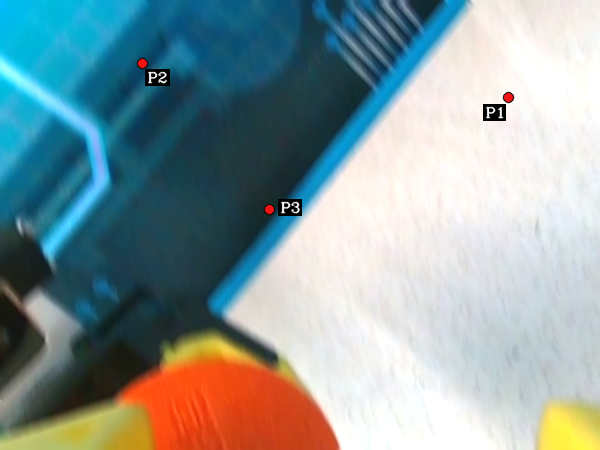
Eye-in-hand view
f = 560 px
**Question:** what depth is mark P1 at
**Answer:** 53.7 centimeters

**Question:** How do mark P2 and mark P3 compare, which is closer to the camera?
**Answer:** mark P2

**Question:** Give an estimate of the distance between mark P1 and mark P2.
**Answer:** 42.6 centimeters

